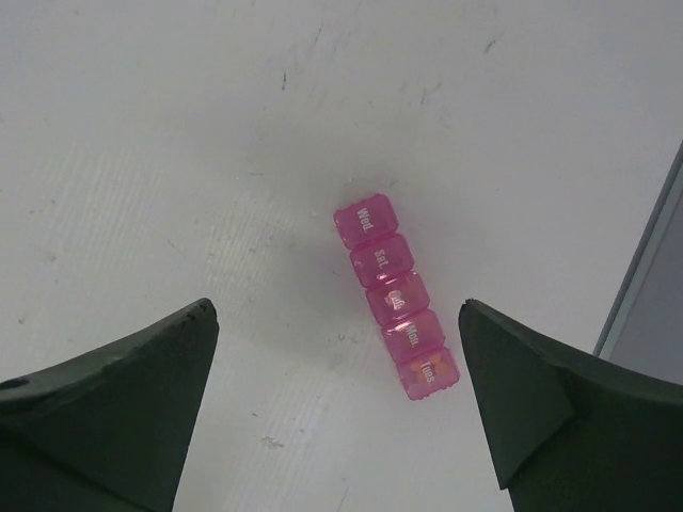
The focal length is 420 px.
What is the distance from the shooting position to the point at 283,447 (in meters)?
0.30

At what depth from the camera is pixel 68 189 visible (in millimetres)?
290

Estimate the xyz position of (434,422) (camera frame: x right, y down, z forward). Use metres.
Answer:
(0.068, 0.122, 0.309)

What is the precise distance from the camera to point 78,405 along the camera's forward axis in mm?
71

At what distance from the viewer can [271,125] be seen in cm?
29.4

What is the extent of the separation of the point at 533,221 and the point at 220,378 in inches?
10.09

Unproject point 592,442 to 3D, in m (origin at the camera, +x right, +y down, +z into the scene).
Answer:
(0.043, 0.032, 0.072)

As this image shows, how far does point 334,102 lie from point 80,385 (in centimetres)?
26.2

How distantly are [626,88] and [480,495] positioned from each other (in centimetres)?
32.5

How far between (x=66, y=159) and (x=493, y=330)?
12.04 inches

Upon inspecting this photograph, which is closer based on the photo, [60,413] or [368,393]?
[60,413]

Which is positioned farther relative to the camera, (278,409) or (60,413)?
(278,409)

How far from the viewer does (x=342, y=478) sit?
307 millimetres

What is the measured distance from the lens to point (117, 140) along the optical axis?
29.0cm

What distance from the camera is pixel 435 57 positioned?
0.976ft

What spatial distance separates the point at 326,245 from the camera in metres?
0.30

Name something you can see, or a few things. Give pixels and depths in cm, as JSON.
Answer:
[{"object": "pink pill organiser", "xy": [395, 312], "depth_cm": 28.1}, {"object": "worktop", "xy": [161, 128], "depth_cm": 29.1}]
